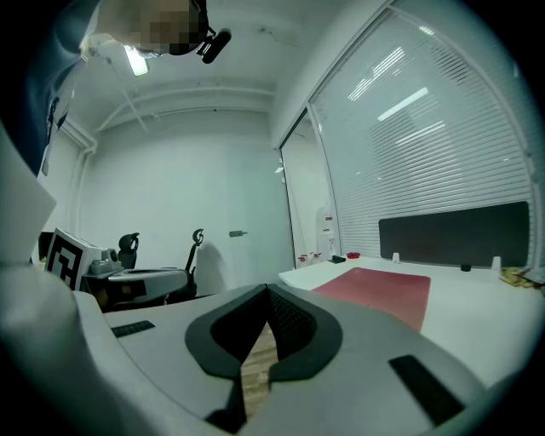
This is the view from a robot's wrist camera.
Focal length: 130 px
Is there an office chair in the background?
Yes, there are office chairs in the background on the left.
How far away from the viewer does the spot at 163,186 sit? (Unit: meters) Round it.
1.6 m.
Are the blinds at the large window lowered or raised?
Lowered
nearer the camera? the spot at 278,160 or the mat @ 375,285
The mat @ 375,285.
Need depth of the spot at 163,177 from the camera. (Unit: meters) Round it.
1.6 m.
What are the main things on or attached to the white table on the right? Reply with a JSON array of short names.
["red mat", "dark upright panel", "small red objects", "small black objects", "patterned item at the right edge"]
